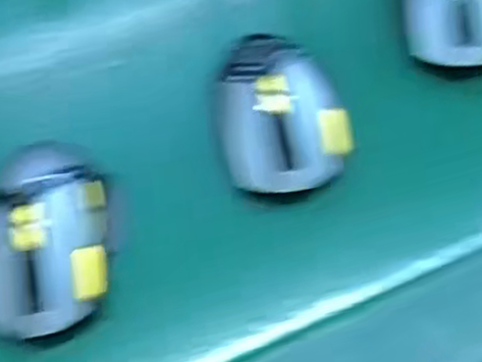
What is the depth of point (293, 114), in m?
0.427
